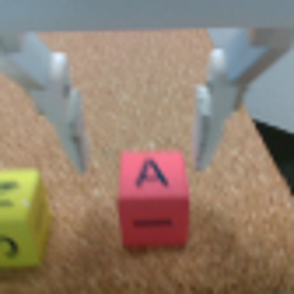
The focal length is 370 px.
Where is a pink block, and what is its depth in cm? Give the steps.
Position in the image: (152, 197)
Endpoints: (120, 197), (187, 197)
Size in pixels = 187 - 120 = 67 px
Real size ~ 3.0 cm
Distance from the camera = focal length * real size / size in pixels = 370 * 3.0 / 67 = 16.6 cm
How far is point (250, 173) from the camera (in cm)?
22.6
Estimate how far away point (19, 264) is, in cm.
17.8
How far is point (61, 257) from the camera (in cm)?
18.2
